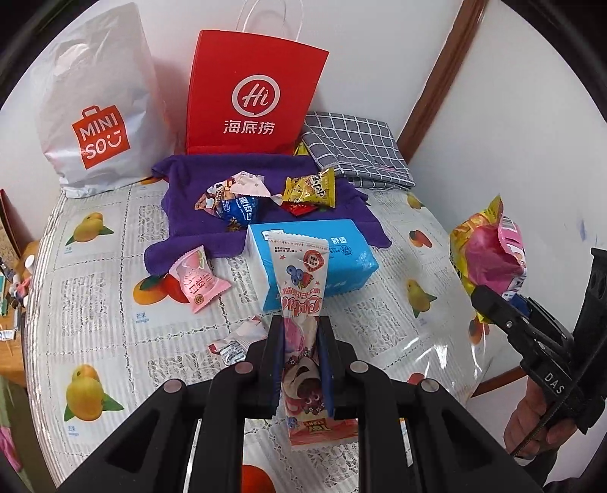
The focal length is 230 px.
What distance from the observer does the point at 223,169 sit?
1.289 feet

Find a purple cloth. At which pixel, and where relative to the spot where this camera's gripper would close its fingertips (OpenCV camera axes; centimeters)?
[189, 189], offset (-18.3, -15.9, 21.7)

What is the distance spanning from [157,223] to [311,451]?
1.149 ft

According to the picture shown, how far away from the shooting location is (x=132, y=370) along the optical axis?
0.175 m

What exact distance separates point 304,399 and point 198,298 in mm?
184

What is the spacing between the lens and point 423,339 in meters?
0.305

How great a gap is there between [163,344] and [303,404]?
7.31 inches

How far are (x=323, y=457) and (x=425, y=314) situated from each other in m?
0.270

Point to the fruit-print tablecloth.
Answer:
(94,265)

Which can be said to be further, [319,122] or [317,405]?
[319,122]

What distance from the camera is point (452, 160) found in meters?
0.573

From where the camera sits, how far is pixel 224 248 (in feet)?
0.920

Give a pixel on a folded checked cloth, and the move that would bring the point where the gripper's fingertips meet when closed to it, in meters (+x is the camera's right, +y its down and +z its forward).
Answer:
[357,151], offset (0.143, -0.307, 0.380)

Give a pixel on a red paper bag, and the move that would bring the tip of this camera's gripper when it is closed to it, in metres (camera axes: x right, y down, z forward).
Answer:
(254, 94), offset (-0.074, -0.320, 0.183)

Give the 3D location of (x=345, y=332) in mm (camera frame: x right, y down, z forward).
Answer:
(59, 86, 280)

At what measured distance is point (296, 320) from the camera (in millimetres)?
112

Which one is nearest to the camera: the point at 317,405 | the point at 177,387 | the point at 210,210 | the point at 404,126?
the point at 177,387

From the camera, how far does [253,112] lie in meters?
0.343

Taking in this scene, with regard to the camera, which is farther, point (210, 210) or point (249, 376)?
point (210, 210)

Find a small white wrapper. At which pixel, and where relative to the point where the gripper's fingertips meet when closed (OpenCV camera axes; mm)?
[231, 347], offset (-71, 53, 98)

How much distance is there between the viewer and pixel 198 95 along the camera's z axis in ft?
0.902

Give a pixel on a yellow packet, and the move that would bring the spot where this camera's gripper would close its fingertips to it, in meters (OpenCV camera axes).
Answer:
(311, 187), offset (0.020, -0.151, 0.215)

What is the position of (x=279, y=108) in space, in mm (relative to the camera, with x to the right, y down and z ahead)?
(-36, -282, 354)
